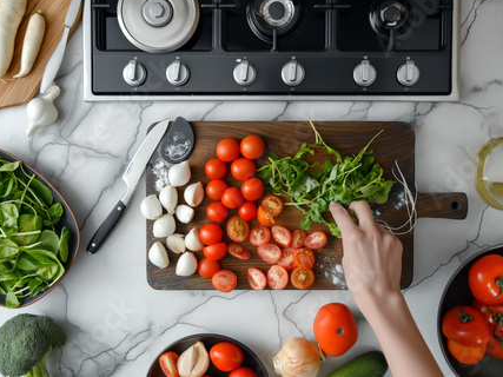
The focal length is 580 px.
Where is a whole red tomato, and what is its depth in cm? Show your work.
Position in the image: (335, 329)
Opposite edges: (332, 303), (338, 356)
Apparent size = sqrt((338 - 332)^2 + (356 - 303)^2) = 53 px
Physical size: about 7.5 cm
Depth = focal length * physical size / apparent size = 580 * 7.5 / 53 = 82.1 cm
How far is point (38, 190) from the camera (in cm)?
85.5
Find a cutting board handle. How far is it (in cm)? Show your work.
Position in the image: (442, 205)
Opposite edges: (416, 204), (467, 206)
Apparent size = sqrt((467 - 416)^2 + (206 - 204)^2) = 51 px
Physical size: about 7.4 cm
Depth = focal length * physical size / apparent size = 580 * 7.4 / 51 = 84.2 cm
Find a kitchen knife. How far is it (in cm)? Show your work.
Position in the image: (130, 183)
Opposite edges: (91, 253), (164, 120)
Apparent size = sqrt((164 - 91)^2 + (253 - 120)^2) = 152 px
Physical size: about 22.4 cm
Depth = focal length * physical size / apparent size = 580 * 22.4 / 152 = 85.5 cm
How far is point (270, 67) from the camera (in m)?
0.84
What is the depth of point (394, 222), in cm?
85.2
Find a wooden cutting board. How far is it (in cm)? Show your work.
Position in the image: (290, 216)
Opposite edges: (146, 225), (464, 194)
Apparent size = sqrt((464 - 146)^2 + (225 - 194)^2) = 320 px
Physical size: about 47.3 cm
Depth = focal length * physical size / apparent size = 580 * 47.3 / 320 = 85.7 cm
